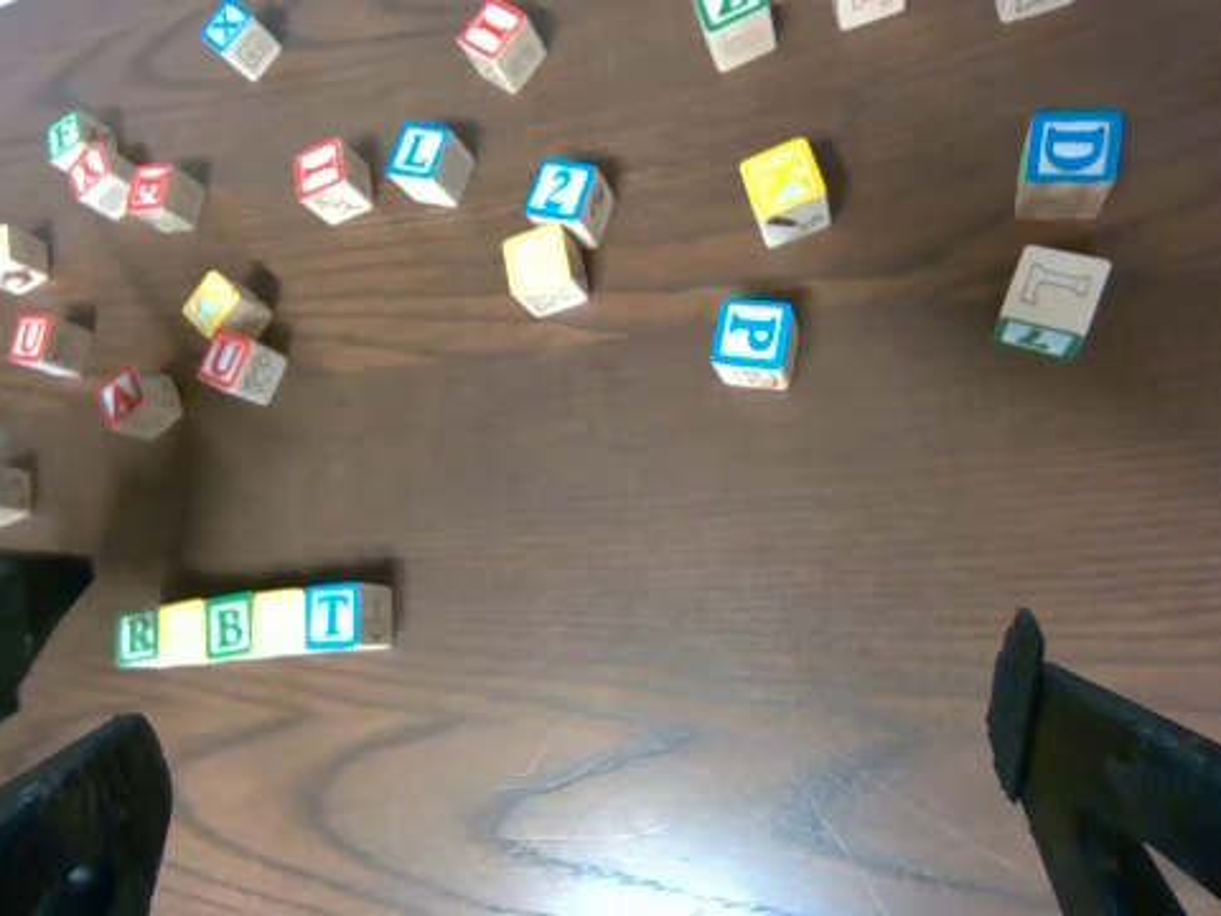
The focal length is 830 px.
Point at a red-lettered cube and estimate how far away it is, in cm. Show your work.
Position in the image: (242, 367)
Opposite edges: (207, 351), (278, 383)
Span in pixels = sqrt((278 - 207)^2 + (383 - 351)^2) = 78 px
Actual span: about 4.1 cm
Distance from the camera = focal length * actual span / span in pixels = 830 * 4.1 / 78 = 43.6 cm
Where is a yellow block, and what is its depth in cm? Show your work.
Position in the image: (784, 187)
Opposite edges: (749, 192), (815, 165)
Span in pixels = sqrt((815 - 749)^2 + (192 - 165)^2) = 71 px
Actual span: about 2.9 cm
Distance from the camera = focal length * actual span / span in pixels = 830 * 2.9 / 71 = 33.9 cm
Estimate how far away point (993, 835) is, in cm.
30.1
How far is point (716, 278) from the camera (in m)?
0.387
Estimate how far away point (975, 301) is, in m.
0.344
